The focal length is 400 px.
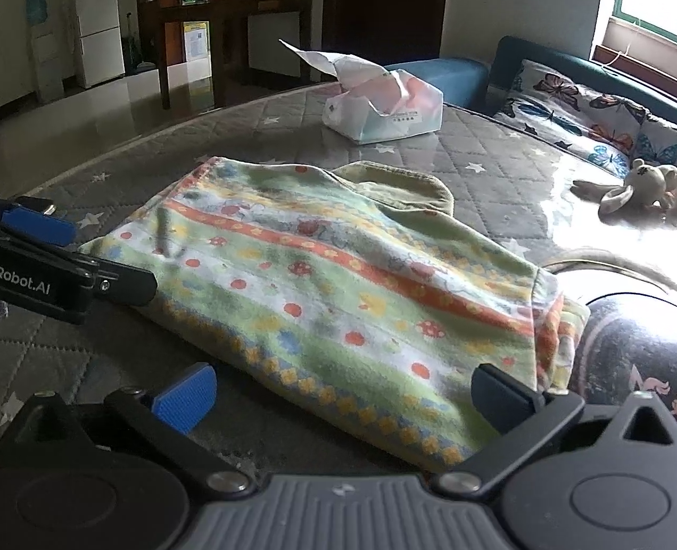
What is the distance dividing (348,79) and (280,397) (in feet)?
1.118

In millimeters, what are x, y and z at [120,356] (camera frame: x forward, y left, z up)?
(197, 124, -47)

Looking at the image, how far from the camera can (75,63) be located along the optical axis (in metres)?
3.092

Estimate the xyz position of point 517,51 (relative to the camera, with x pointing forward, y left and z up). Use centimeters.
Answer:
(142.8, -79.8, 100.1)

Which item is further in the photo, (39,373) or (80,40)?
(80,40)

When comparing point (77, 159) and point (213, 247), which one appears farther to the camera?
point (77, 159)

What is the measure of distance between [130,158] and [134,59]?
4406mm

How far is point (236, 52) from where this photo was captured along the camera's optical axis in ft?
8.920

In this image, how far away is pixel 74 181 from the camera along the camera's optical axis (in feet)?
1.153

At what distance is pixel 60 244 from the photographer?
0.225m

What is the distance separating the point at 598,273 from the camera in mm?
274

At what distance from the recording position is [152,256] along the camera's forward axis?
23.0cm

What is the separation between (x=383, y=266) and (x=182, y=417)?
150 mm

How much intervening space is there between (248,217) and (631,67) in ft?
6.568

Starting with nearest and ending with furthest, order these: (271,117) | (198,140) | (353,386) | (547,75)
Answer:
(353,386), (198,140), (271,117), (547,75)

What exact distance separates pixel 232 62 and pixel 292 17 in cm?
71.8

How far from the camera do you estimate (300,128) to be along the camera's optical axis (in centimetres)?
44.4

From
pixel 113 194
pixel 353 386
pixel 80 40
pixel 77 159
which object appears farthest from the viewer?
pixel 80 40

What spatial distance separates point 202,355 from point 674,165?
65.50 inches

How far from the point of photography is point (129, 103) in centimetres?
278.5

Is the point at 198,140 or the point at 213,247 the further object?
the point at 198,140

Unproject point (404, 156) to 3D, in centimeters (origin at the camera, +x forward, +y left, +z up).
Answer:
(39.6, -6.9, 12.4)

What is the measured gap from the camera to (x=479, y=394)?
121 mm
